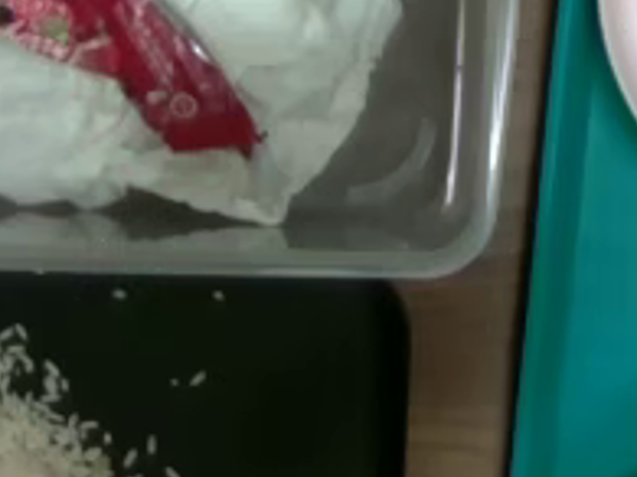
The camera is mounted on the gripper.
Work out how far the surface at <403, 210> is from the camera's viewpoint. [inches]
15.2

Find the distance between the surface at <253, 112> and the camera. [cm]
36.3

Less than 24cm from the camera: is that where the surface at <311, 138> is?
no

